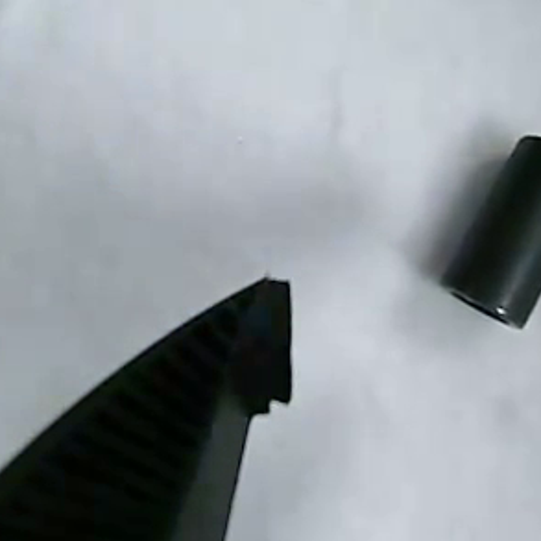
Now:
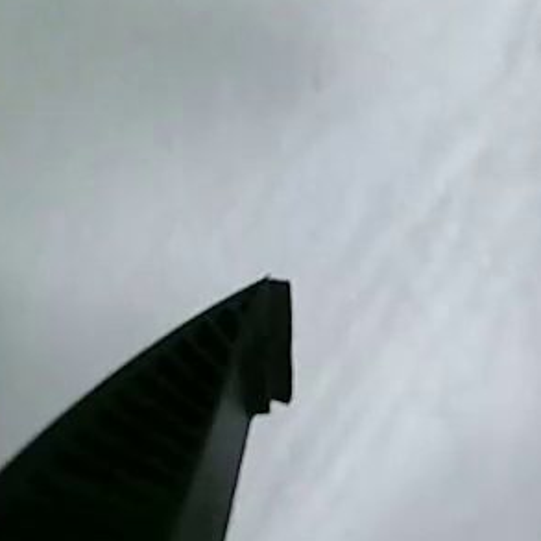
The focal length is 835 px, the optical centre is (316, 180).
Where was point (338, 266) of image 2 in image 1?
out of view
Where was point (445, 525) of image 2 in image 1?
out of view
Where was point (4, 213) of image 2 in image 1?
out of view
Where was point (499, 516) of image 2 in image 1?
hidden
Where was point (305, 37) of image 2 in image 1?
out of view
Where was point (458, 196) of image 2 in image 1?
out of view
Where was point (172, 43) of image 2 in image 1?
out of view
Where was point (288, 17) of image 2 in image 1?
out of view
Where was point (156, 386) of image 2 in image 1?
on the gripper
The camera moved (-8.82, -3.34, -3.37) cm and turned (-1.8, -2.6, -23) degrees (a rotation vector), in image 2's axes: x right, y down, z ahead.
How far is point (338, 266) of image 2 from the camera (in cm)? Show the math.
Match in image 1: out of view, so can't triangulate
Depth ≈ 19.5 cm
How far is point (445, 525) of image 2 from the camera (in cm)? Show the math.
Match in image 1: out of view, so can't triangulate
Depth ≈ 19.2 cm
